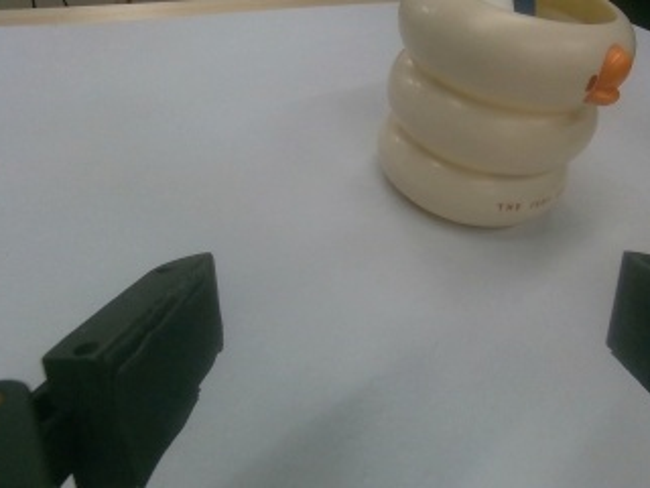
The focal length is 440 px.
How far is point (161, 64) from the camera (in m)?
0.298
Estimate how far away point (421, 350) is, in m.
0.169
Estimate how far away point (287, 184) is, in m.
0.228
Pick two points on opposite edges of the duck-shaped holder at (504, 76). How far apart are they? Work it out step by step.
True span ≈ 9.0 cm
Opposite edges: (391, 113), (596, 113)
Span in the image = 596 - 391 = 205 px
